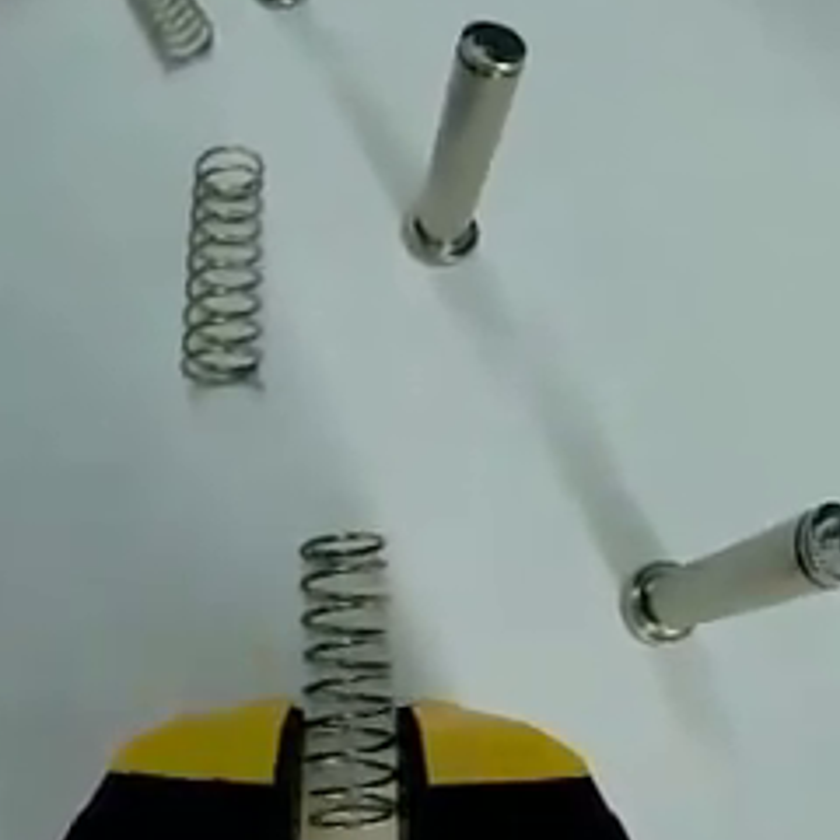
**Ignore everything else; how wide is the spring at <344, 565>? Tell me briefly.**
1.5 cm

